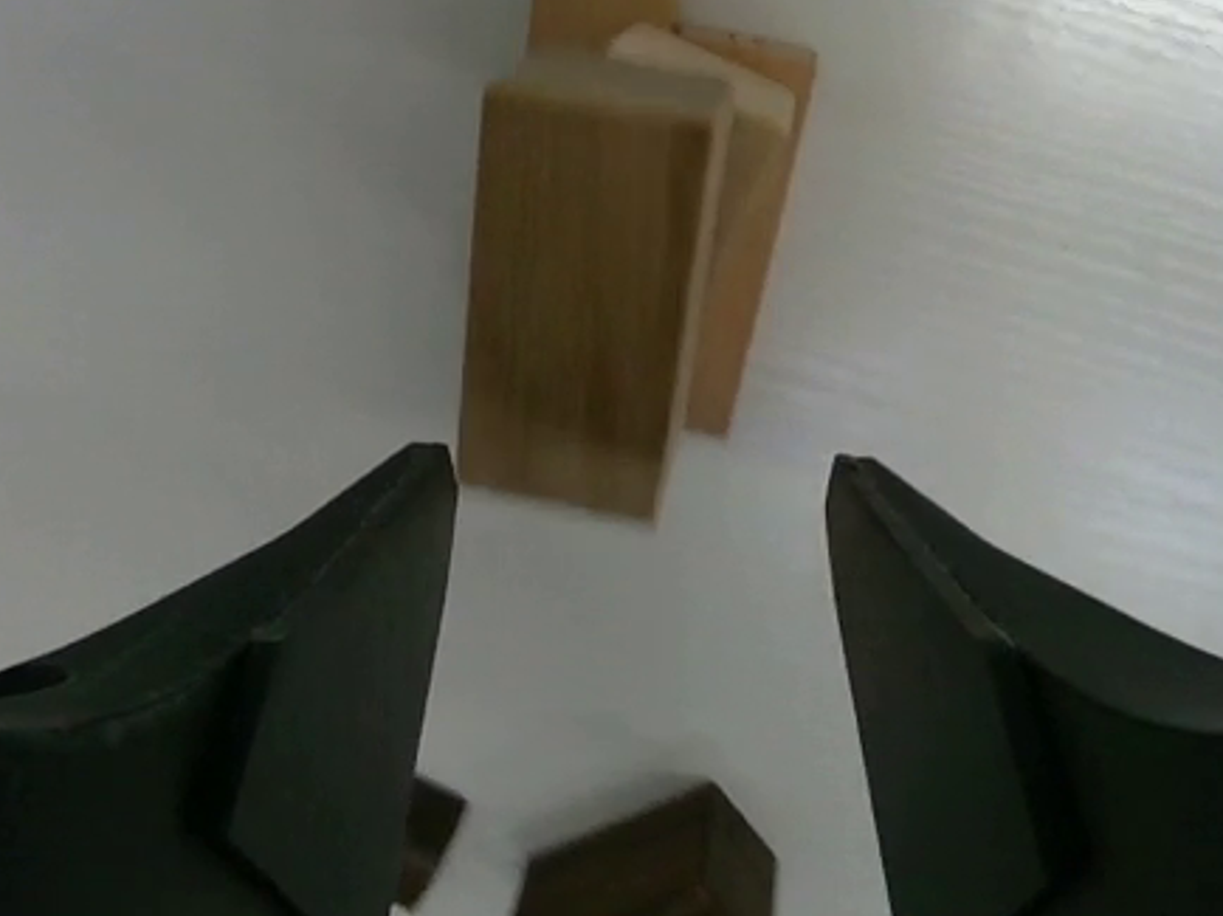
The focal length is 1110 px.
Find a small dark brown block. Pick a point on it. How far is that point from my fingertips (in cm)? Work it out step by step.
Where the fingertips would meet: at (630, 479), depth ≈ 14.9 cm
Small dark brown block: at (683, 869), depth ≈ 24.9 cm
Ahead = object depth − fingertip depth = 24.9 − 14.9 = 10.0 cm
Right of the fingertips ≈ 1.0 cm
Down from the fingertips ≈ 10.3 cm
Distance = √(ahead² + right² + down²) = √(10.0² + 1.0² + 10.3²) = 14.4 cm
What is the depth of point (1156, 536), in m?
0.225
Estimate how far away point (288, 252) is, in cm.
23.2
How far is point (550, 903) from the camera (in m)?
0.265
